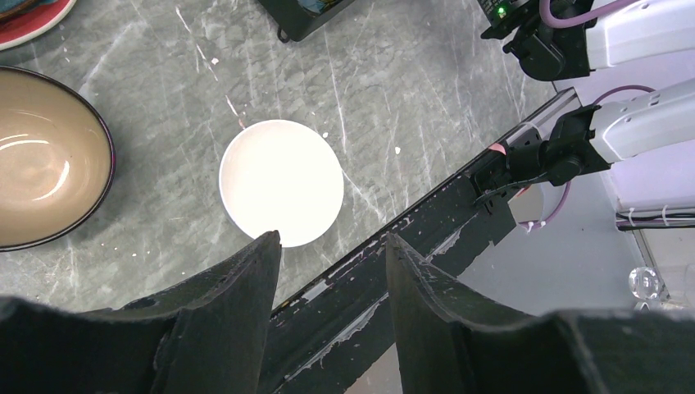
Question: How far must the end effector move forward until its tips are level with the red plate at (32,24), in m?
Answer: 0.197

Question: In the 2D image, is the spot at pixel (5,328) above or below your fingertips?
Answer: Below

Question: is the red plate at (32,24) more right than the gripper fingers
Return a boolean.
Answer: False

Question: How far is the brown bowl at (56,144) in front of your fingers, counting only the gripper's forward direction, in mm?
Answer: 132

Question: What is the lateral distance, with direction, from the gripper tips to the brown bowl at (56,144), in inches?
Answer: 9.1 to the left

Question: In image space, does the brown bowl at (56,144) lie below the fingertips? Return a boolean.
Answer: False

